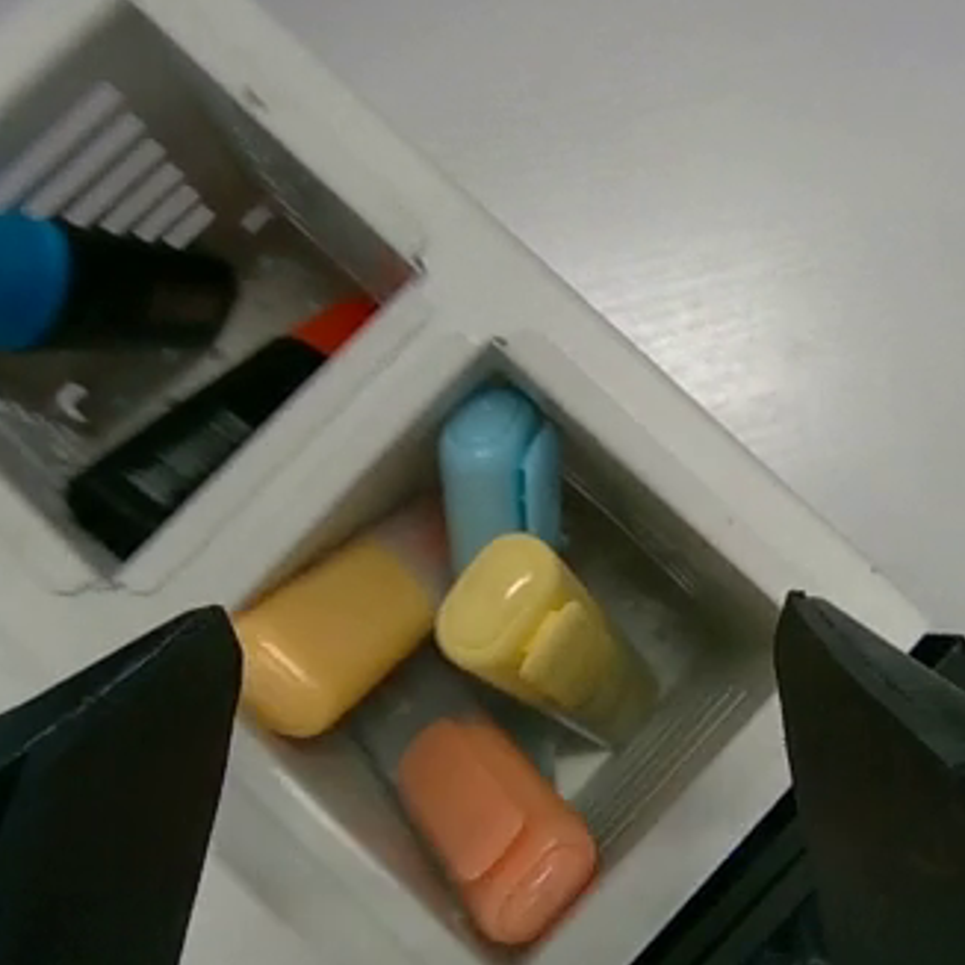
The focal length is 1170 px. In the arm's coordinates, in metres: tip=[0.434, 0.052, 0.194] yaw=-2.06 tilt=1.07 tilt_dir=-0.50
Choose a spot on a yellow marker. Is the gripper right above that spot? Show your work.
Yellow marker: at (517, 624)
Spot straight below the gripper: (508, 641)
Error right in the image ≈ 0.002 m
Error up in the image ≈ 0.003 m
Image right, in the arm's axes = (cos(yaw), sin(yaw)) = (cos(-2.06), sin(-2.06)) = (-0.470, -0.883)
Image up, in the arm's axes = (-sin(yaw), cos(yaw)) = (0.883, -0.470)
Move = error right × image right + error up × image up = 0.002 × (-0.470, -0.883) + 0.003 × (0.883, -0.470) = (0.002, -0.003) m
New position = tip + move = (0.434, 0.052) + (0.002, -0.003) = (0.436, 0.049) m
Distance to move = √(0.002² + (-0.003)²) = 0.004 m
Lined up (within 0.02 m)? 0.004 < 0.02, so yes
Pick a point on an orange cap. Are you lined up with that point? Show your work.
Orange cap: at (512, 839)
Spot straight below the gripper: (508, 641)
Error right in the image ≈ 0.000 m
Error up in the image ≈ -0.030 m
Image right, in the arm's axes = (cos(yaw), sin(yaw)) = (cos(-2.06), sin(-2.06)) = (-0.470, -0.883)
Image up, in the arm's axes = (-sin(yaw), cos(yaw)) = (0.883, -0.470)
Move = error right × image right + error up × image up = 0.000 × (-0.470, -0.883) + (-0.030) × (0.883, -0.470) = (-0.026, 0.014) m
New position = tip + move = (0.434, 0.052) + (-0.026, 0.014) = (0.408, 0.066) m
Distance to move = √((-0.026)² + 0.014²) = 0.030 m
Lined up (within 0.02 m)? 0.030 ≥ 0.02, so no
